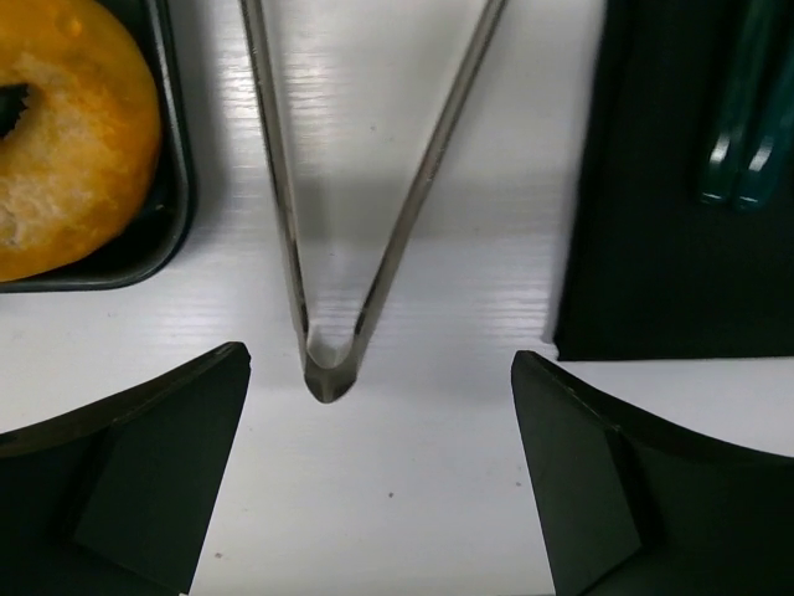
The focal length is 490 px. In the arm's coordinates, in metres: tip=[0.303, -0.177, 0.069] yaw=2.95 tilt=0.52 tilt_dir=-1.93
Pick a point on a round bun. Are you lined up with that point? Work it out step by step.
Round bun: at (78, 155)
Going straight down, the gripper lands at: (370, 295)
Offset right in the image ≈ -0.086 m
Offset up in the image ≈ 0.059 m
Image right, in the arm's axes = (cos(yaw), sin(yaw)) = (cos(2.95), sin(2.95)) = (-0.982, 0.190)
Image up, in the arm's axes = (-sin(yaw), cos(yaw)) = (-0.190, -0.982)
Move = offset right × image right + offset up × image up = -0.086 × (-0.982, 0.190) + 0.059 × (-0.190, -0.982) = (0.073, -0.074) m
Target = tip + move = (0.303, -0.177) + (0.073, -0.074) = (0.376, -0.251) m
Length of the move = √(0.073² + (-0.074)²) = 0.104 m
Lined up (within 0.02 m)? 0.104 ≥ 0.02, so no
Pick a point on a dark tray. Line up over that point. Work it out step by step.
Dark tray: at (153, 239)
Going straight down, the gripper lands at: (370, 295)
Offset right in the image ≈ -0.078 m
Offset up in the image ≈ 0.028 m
Image right, in the arm's axes = (cos(yaw), sin(yaw)) = (cos(2.95), sin(2.95)) = (-0.982, 0.190)
Image up, in the arm's axes = (-sin(yaw), cos(yaw)) = (-0.190, -0.982)
Move = offset right × image right + offset up × image up = -0.078 × (-0.982, 0.190) + 0.028 × (-0.190, -0.982) = (0.071, -0.042) m
Target = tip + move = (0.303, -0.177) + (0.071, -0.042) = (0.374, -0.219) m
Length of the move = √(0.071² + (-0.042)²) = 0.082 m
Lined up to begin with (within 0.02 m)? 0.082 ≥ 0.02, so no
